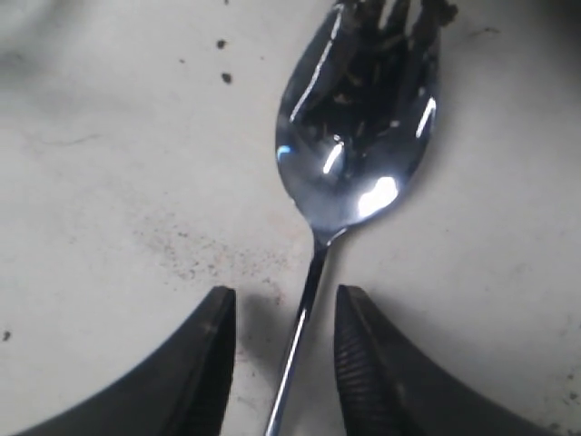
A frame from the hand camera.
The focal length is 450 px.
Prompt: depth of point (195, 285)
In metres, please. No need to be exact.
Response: 0.13 m

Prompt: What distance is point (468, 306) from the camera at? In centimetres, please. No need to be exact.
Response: 13 cm

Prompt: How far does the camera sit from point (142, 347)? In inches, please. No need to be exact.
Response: 5 in

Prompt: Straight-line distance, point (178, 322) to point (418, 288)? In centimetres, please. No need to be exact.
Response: 7 cm

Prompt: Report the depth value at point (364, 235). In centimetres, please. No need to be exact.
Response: 12 cm

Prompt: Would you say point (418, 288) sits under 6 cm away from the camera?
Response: no

